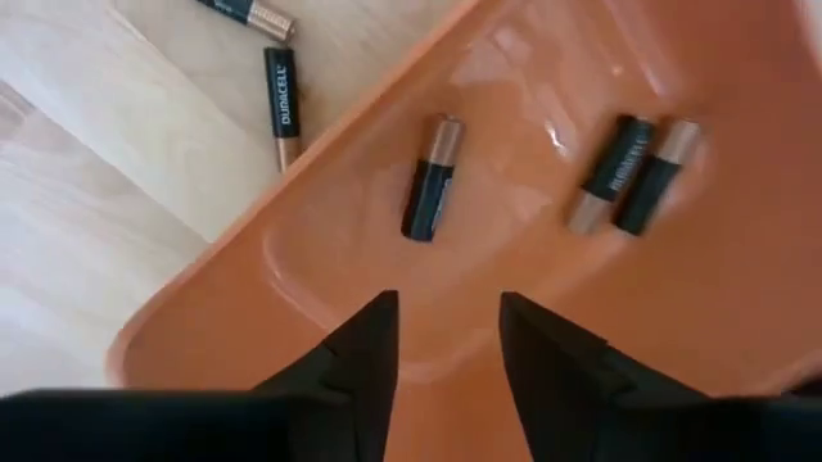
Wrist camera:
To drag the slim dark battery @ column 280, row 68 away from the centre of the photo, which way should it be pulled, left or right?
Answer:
left
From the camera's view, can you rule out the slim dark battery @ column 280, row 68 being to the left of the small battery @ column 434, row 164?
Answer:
no
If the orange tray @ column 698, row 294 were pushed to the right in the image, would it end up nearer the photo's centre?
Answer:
no
